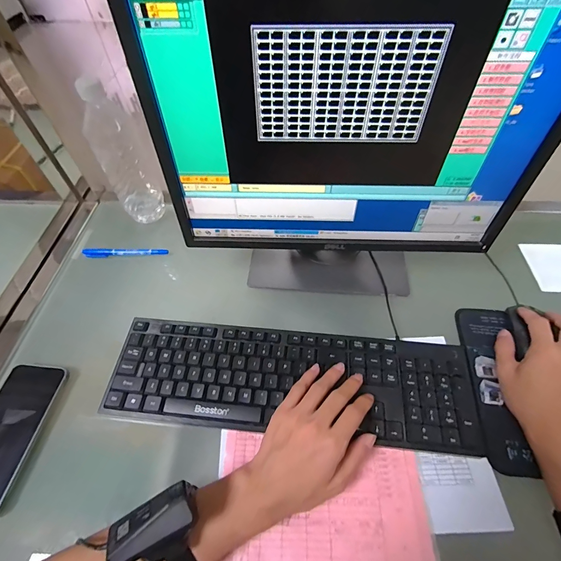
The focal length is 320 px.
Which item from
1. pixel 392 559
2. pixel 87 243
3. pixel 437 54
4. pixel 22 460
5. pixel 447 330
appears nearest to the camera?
pixel 437 54

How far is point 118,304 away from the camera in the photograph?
0.572 metres

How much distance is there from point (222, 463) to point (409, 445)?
0.678 feet

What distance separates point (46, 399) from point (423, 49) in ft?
1.773

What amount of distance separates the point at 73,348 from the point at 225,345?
0.300 metres

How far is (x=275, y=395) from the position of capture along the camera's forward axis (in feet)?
1.226

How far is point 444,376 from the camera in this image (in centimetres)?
38.1

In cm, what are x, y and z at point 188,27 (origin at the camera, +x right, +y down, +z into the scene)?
(-7.5, -20.5, 25.8)

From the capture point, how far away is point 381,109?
29.8cm

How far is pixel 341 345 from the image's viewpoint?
40.6 cm

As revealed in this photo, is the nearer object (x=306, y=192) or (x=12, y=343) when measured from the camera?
(x=306, y=192)

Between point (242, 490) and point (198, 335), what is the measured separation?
18.7 cm

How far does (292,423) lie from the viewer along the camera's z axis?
0.322m

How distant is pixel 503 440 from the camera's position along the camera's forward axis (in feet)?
1.169

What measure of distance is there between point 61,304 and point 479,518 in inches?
23.81

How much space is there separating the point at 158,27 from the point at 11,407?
445mm

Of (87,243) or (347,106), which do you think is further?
(87,243)

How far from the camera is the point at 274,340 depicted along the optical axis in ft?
1.355

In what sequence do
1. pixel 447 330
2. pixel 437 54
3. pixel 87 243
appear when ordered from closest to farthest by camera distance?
pixel 437 54 < pixel 447 330 < pixel 87 243

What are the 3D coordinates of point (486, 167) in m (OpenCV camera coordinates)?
(0.218, -0.120, 0.338)

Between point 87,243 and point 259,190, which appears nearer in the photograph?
point 259,190

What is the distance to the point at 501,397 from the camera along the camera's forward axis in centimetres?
38.3

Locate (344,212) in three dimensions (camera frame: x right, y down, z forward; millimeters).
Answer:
(77, -83, 388)
